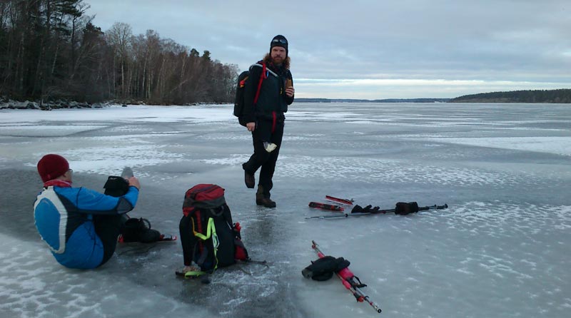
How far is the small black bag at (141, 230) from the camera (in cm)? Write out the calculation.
Endpoints: (121, 234), (160, 234)
Physical span ≈ 33.1 cm
Span in pixels = 160 − 121 = 39 px
Focal length ≈ 430 px
Depth = focal length × physical span / span in pixels = 430 × 33.1 / 39 = 364.9 cm
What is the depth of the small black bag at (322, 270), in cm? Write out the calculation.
Endpoints: (304, 277), (346, 259)
Physical span ≈ 31.0 cm
Span in pixels = √((346 − 304)² + (277 − 259)²) = 46 px
Depth = focal length × physical span / span in pixels = 430 × 31.0 / 46 = 289.8 cm
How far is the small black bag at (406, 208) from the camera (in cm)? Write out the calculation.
Endpoints: (394, 208), (419, 208)
Physical span ≈ 26.3 cm
Span in pixels = 419 − 394 = 25 px
Depth = focal length × physical span / span in pixels = 430 × 26.3 / 25 = 452.4 cm
